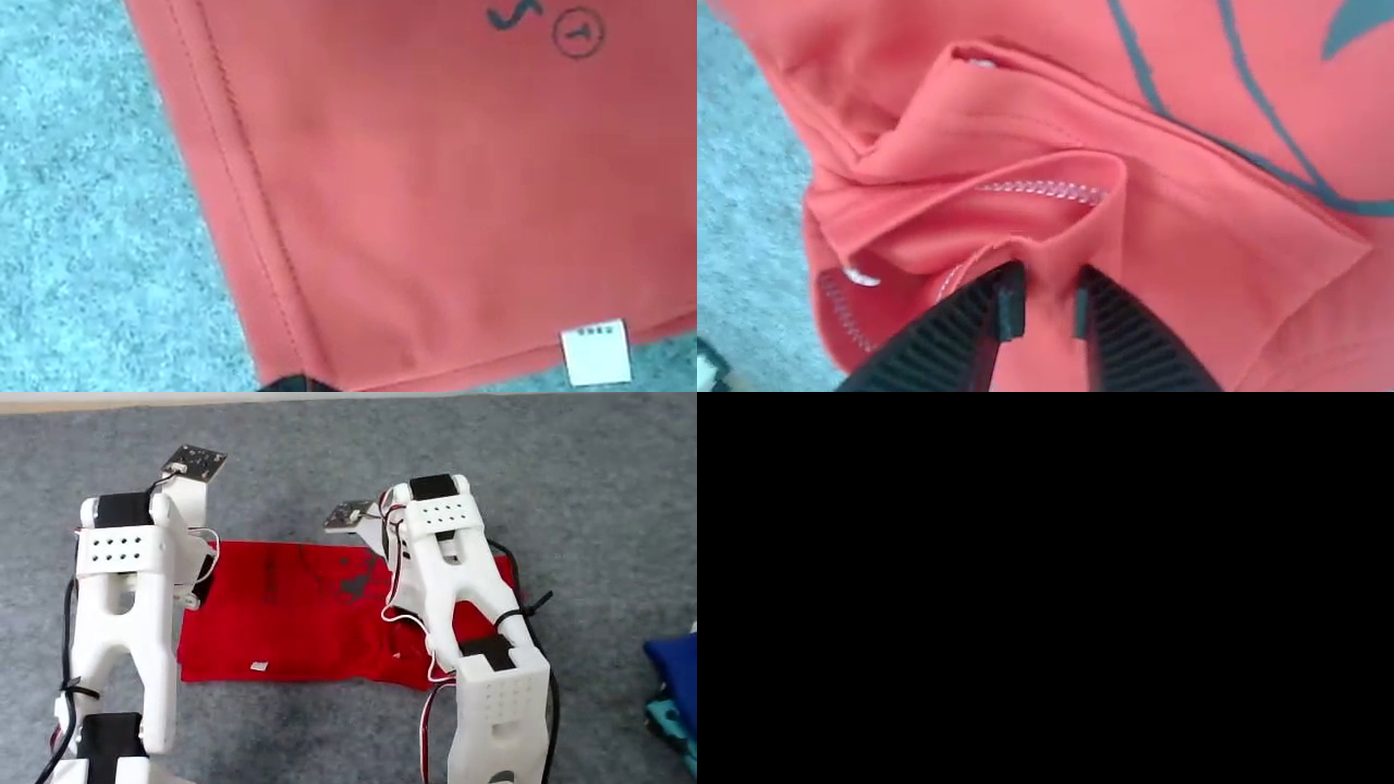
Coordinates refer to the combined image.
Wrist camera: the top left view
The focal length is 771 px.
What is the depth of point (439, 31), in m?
0.175
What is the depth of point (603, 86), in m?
0.178
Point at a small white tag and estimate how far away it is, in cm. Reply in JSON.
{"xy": [595, 353], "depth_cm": 19.4}
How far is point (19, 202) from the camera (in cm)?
19.6
